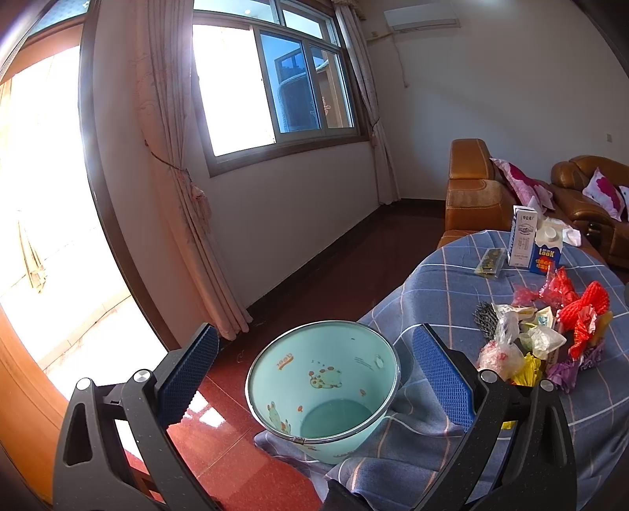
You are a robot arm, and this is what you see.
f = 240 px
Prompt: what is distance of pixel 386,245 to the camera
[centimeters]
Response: I'd estimate 199.1 centimeters.

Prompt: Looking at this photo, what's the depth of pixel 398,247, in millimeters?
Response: Around 1934 millimeters.

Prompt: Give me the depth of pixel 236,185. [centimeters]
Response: About 118.2 centimeters from the camera.

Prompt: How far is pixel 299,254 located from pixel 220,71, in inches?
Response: 51.1 inches or so.

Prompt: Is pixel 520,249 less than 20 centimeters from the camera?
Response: No.

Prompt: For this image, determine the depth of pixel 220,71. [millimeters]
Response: 991 millimeters or so.

